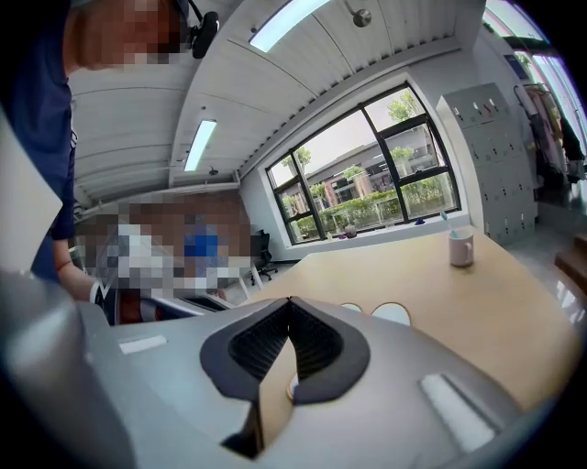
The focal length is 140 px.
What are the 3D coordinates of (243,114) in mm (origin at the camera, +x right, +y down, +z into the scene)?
(-743, -1790, 1690)

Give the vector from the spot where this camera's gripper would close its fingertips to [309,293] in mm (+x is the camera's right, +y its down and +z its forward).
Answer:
(75, 194, 399)

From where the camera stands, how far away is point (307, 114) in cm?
194.1

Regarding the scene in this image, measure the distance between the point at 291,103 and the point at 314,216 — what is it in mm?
2164

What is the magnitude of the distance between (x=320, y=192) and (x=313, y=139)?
1108 millimetres

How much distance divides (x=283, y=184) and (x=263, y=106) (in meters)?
1.731

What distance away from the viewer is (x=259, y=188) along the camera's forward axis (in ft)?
11.092

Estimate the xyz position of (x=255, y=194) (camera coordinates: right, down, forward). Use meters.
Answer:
(-0.967, -0.944, 3.540)

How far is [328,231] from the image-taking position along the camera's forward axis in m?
2.934

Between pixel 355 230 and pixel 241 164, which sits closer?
pixel 355 230

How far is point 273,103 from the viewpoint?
168.3cm

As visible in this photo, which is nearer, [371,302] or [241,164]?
[371,302]

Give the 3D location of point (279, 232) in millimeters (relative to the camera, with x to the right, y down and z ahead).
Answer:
(-309, 51, 3358)

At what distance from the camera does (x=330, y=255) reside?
85.8 centimetres

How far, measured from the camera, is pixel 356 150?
210.5 centimetres

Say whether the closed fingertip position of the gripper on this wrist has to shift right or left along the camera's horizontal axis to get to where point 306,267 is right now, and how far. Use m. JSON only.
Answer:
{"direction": "right", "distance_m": 0.094}

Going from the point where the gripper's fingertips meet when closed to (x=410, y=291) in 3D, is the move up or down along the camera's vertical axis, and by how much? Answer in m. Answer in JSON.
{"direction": "down", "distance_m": 0.118}

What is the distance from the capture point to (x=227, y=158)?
2758mm

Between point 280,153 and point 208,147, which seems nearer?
point 208,147

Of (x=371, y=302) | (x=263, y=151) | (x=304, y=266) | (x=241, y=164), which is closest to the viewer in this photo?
(x=371, y=302)

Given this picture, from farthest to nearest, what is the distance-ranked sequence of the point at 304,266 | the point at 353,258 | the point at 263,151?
the point at 263,151
the point at 304,266
the point at 353,258

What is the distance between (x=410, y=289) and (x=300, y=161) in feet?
9.926

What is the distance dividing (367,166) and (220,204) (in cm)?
350.3

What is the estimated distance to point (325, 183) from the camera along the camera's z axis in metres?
2.676

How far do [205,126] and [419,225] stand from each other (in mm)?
3133

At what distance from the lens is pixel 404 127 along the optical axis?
1.437 meters

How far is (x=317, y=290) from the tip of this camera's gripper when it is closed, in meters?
0.453
